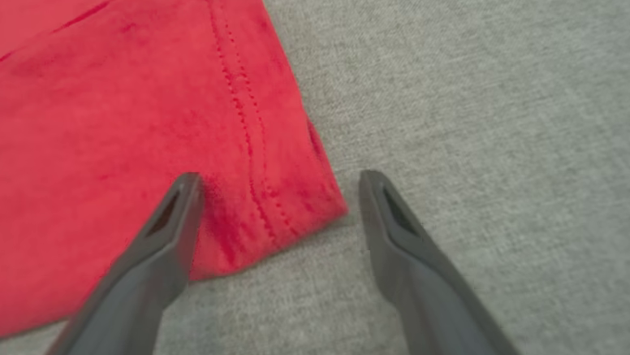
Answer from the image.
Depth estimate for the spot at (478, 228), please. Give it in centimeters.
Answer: Depth: 9.9 cm.
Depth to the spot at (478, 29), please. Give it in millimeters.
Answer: Somewhere near 128 mm.
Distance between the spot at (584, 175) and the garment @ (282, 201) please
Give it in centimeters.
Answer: 7.3 cm
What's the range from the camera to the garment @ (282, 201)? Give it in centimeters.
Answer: Roughly 9.9 cm from the viewpoint.
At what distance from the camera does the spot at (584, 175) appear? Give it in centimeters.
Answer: 10.3 cm.
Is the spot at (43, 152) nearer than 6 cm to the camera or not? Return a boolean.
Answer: False
